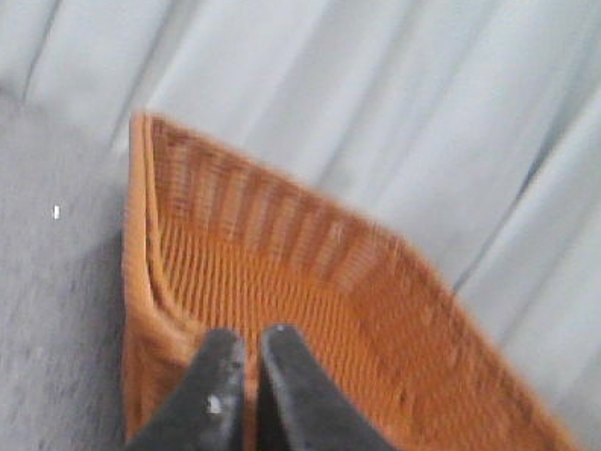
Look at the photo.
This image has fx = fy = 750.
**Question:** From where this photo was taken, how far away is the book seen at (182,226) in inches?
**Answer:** No book in view.

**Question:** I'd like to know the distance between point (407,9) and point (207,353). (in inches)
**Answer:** 23.4 in.

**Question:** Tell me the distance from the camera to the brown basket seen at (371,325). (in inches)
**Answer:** 20.8 in.

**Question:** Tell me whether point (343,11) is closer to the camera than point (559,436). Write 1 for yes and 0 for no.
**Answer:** 0

